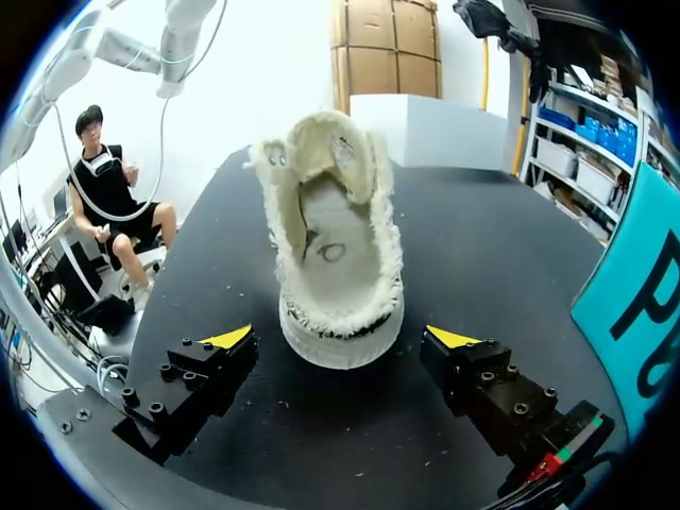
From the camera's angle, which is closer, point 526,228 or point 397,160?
point 526,228

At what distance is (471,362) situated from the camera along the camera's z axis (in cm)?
6.1

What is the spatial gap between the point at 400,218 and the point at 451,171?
0.243 m

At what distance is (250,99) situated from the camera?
3.802 ft

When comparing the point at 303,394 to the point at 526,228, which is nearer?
the point at 303,394

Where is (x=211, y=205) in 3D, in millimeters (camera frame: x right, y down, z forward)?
(-196, -70, 299)

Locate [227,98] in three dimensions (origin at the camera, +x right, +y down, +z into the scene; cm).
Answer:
(-75.2, -102.7, 110.6)

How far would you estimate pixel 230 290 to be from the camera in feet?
0.542

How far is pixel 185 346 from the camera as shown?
67mm

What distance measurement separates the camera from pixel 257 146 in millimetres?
137

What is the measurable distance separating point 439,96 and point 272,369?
6.146 ft

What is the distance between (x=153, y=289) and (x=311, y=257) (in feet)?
0.548

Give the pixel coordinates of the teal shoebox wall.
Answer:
(638, 271)

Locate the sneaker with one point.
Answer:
[335,250]

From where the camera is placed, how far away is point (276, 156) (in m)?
0.154

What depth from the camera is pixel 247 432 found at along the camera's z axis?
8.2 cm

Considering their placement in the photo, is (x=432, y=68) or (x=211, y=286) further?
(x=432, y=68)

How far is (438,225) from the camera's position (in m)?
0.231

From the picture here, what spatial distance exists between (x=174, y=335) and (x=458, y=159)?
1.737 feet
